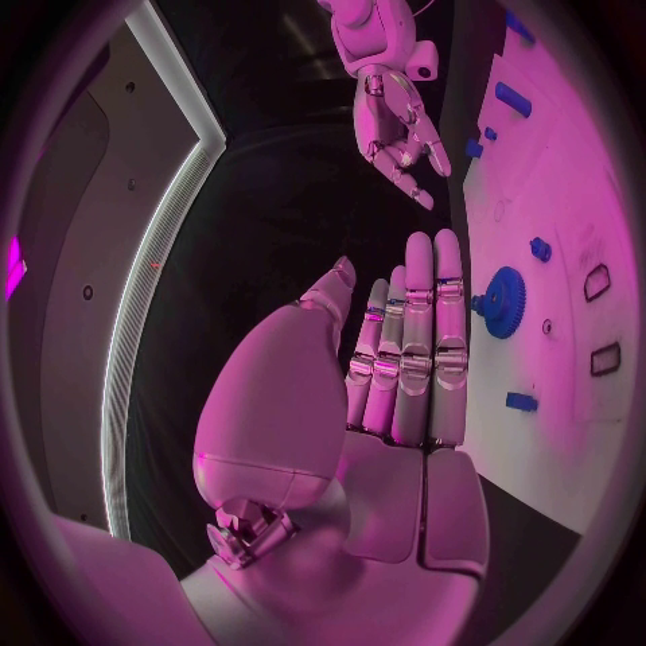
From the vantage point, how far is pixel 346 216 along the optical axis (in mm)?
636

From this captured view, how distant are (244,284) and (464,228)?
2.385 ft

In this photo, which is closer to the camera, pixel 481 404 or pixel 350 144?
pixel 481 404

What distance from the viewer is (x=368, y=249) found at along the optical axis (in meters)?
0.588

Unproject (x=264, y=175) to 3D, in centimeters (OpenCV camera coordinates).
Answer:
(-33.6, -64.0, 82.1)

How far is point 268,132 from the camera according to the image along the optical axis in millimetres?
935

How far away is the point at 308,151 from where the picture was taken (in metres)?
0.767

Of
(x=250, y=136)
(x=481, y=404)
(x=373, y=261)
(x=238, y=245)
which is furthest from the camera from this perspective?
(x=250, y=136)

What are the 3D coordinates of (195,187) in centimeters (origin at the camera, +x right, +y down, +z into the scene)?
(-96.7, -80.9, 99.1)

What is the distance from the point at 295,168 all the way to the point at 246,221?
31.4 centimetres

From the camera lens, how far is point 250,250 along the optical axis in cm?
72.0

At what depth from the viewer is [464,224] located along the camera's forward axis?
0.246 metres

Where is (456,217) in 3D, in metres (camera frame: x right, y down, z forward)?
(0.246, -0.164, 0.273)

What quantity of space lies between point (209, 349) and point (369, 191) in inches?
32.49

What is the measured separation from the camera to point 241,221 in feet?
2.563

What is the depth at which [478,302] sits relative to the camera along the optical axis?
0.171m

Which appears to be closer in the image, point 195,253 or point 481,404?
point 481,404

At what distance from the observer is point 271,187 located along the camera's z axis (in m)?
0.780

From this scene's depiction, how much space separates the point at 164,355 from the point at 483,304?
1.203 metres

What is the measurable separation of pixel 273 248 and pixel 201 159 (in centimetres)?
108.4

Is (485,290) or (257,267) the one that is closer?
(485,290)

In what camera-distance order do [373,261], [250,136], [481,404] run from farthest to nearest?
[250,136]
[373,261]
[481,404]

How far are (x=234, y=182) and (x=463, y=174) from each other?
1.135 m
